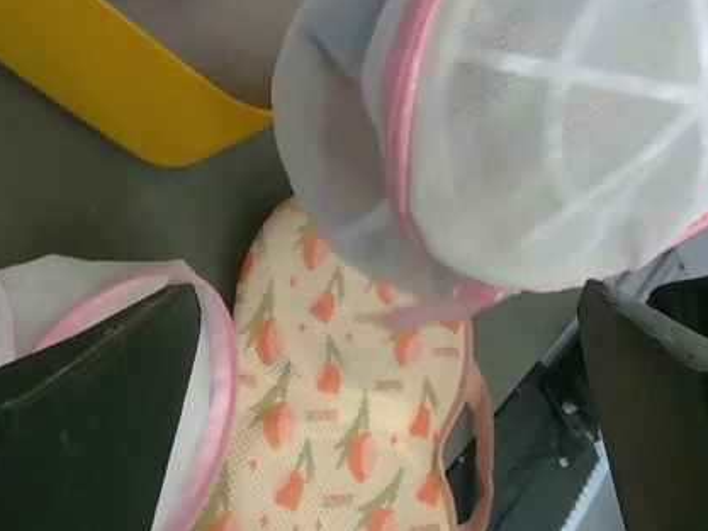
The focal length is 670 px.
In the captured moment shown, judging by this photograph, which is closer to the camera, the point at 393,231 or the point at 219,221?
the point at 393,231

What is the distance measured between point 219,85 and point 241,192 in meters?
0.11

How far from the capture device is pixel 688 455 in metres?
0.10

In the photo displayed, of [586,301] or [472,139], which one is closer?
[586,301]

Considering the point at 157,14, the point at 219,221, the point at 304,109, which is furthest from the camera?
the point at 219,221

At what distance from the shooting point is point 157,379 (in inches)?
5.01

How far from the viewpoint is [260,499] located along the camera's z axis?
388mm

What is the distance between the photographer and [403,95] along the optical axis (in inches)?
6.26

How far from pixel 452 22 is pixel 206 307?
0.25m

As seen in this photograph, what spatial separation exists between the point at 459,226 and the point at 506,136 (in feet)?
0.10

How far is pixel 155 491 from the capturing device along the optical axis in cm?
12.9

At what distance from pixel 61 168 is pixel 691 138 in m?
0.33

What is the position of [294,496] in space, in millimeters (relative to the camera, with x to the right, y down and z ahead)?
(-35, 135, 402)

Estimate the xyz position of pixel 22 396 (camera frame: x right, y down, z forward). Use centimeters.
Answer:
(-4.2, 1.6, 8.7)

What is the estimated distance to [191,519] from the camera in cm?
31.8

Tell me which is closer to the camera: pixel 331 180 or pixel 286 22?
pixel 331 180

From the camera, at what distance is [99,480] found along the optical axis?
104mm

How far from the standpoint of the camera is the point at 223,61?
363 millimetres

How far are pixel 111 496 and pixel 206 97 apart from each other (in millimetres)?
253

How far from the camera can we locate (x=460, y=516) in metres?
0.50

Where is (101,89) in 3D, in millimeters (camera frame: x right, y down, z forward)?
(-135, -94, 351)

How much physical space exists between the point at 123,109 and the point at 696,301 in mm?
485

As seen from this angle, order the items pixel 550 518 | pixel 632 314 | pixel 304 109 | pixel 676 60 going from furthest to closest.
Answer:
1. pixel 550 518
2. pixel 304 109
3. pixel 676 60
4. pixel 632 314
